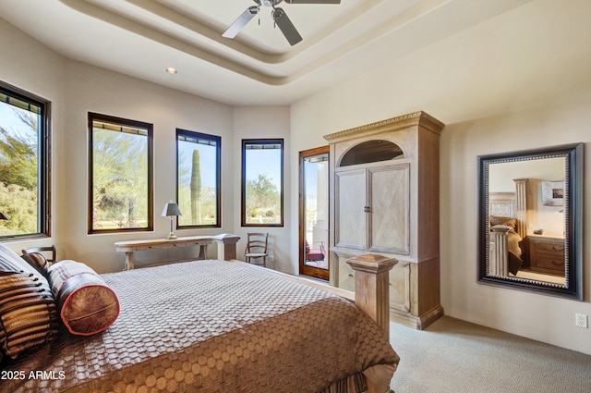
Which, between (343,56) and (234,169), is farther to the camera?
(234,169)

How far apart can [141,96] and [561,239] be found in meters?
5.50

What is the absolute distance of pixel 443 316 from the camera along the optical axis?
312 centimetres

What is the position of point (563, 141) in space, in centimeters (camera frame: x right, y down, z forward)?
(245, -50, 247)

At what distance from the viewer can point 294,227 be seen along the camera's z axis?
5.14 meters

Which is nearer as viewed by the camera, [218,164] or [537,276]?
[537,276]

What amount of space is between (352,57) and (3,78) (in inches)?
154

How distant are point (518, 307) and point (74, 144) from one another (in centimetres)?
556

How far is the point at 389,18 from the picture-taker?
9.88 feet

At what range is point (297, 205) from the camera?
5059mm

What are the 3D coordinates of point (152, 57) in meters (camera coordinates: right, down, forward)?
(-1.88, -1.82, 3.56)

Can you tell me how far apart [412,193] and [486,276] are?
3.87 feet

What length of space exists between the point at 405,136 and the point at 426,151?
28cm

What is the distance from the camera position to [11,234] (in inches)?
117

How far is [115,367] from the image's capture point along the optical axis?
2.96 ft

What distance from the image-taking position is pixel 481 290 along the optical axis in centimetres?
291

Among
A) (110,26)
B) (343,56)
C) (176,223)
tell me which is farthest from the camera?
(176,223)

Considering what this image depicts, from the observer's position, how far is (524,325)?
8.66 feet

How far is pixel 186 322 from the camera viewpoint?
1224 millimetres

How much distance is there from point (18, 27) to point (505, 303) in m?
5.92

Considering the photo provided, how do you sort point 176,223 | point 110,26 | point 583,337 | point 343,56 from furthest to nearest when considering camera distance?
point 176,223, point 343,56, point 110,26, point 583,337

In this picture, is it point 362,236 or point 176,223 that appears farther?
point 176,223

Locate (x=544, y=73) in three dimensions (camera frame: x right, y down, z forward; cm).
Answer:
(238, -117, 259)
